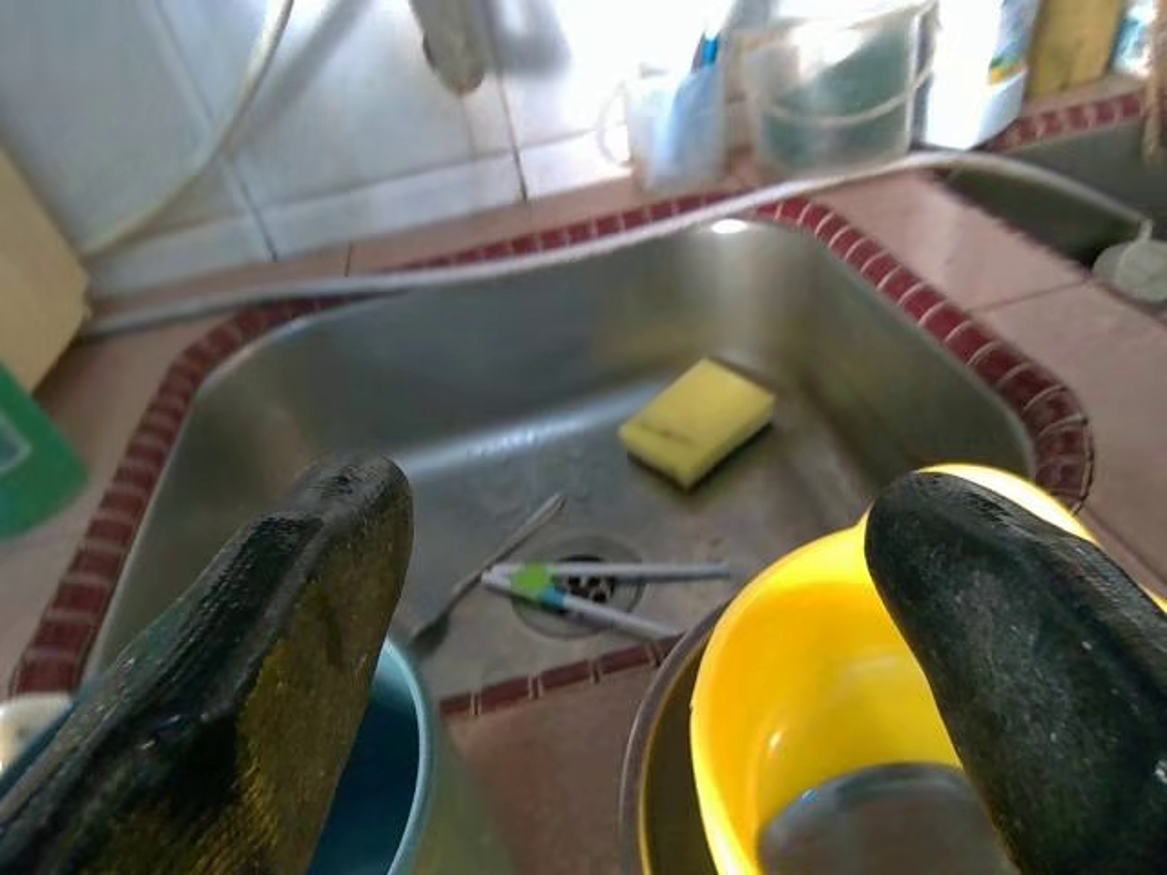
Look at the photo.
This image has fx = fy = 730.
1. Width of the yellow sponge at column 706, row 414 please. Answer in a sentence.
Side to side, the width of the yellow sponge at column 706, row 414 is about 9.9 centimeters.
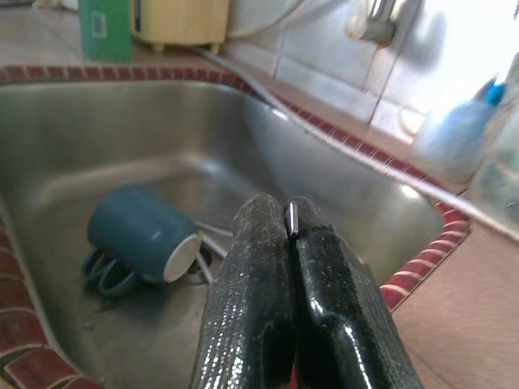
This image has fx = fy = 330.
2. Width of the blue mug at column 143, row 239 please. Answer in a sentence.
Side to side, the width of the blue mug at column 143, row 239 is about 11.0 centimeters.
